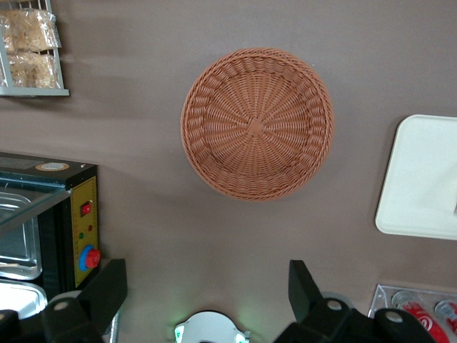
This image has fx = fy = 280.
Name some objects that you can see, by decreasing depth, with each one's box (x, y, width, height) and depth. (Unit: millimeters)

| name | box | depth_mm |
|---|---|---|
| red soda can | [392, 291, 58, 52] | 667 |
| white plastic tray | [376, 114, 81, 126] | 607 |
| round wicker basket | [181, 48, 152, 153] | 572 |
| silver metal tray | [0, 280, 47, 39] | 566 |
| silver metal tray | [0, 192, 42, 88] | 554 |
| packaged bread | [9, 52, 51, 37] | 541 |
| black toaster oven | [0, 153, 101, 146] | 526 |
| packaged bread | [0, 9, 61, 44] | 525 |

